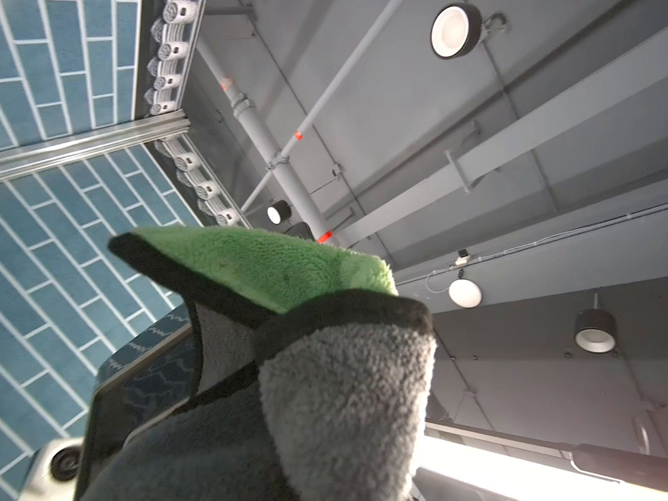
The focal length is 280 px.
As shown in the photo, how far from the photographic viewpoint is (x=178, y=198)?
702 millimetres

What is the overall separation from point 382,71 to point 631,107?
5.021 feet

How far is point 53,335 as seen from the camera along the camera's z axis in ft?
1.696

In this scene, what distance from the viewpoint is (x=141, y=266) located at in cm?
7.5

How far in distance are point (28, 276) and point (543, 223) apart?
2179mm

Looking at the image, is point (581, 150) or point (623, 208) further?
point (581, 150)

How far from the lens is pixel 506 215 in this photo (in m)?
2.061

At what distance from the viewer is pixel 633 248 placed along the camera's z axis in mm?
1325

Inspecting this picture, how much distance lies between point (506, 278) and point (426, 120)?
1224 mm

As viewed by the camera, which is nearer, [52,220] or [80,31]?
[80,31]

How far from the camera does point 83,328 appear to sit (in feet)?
1.771

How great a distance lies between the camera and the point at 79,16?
0.433 m

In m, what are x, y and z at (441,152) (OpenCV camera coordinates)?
(0.831, -0.695, 2.144)

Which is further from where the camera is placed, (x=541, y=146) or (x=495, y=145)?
(x=541, y=146)

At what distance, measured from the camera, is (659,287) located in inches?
65.55

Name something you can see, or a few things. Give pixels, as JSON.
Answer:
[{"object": "cloth", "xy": [347, 390]}]

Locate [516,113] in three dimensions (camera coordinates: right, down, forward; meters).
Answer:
(1.182, -0.820, 1.782)

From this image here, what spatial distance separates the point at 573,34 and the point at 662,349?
6.621ft
